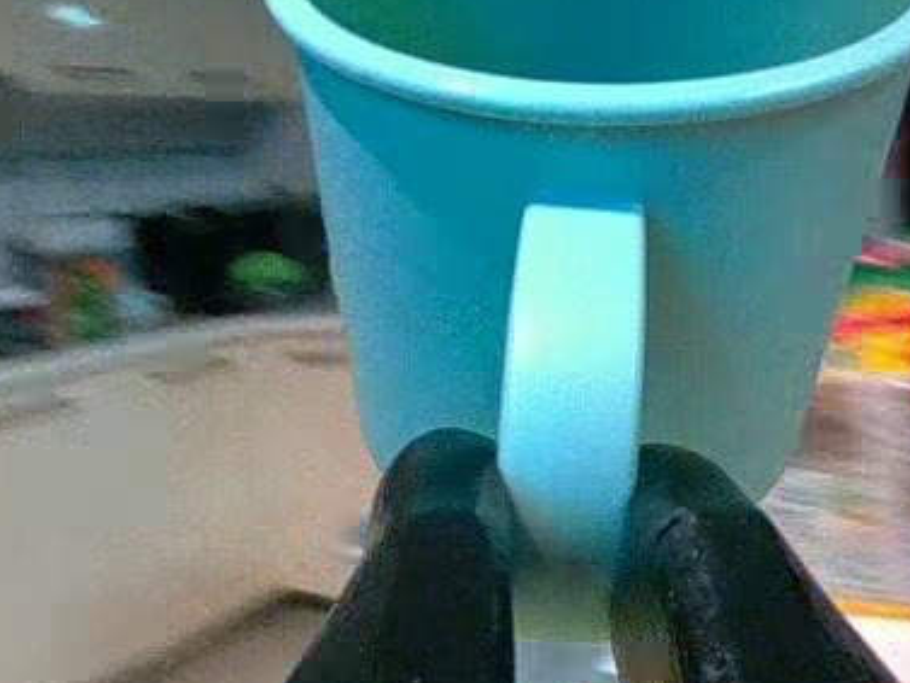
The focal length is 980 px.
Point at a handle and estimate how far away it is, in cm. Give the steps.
Location: (568, 421)
Edges: (500, 413), (637, 422)
Size in pixels = sqrt((637 - 500)^2 + (422 - 413)^2) = 137 px
Real size ≈ 1.2 cm
Distance from the camera = focal length * real size / size in pixels = 980 * 1.2 / 137 = 8.6 cm
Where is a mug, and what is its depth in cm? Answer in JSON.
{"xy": [708, 10], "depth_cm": 14.8}
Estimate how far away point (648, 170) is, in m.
0.095
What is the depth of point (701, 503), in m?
0.078
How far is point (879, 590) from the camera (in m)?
0.442
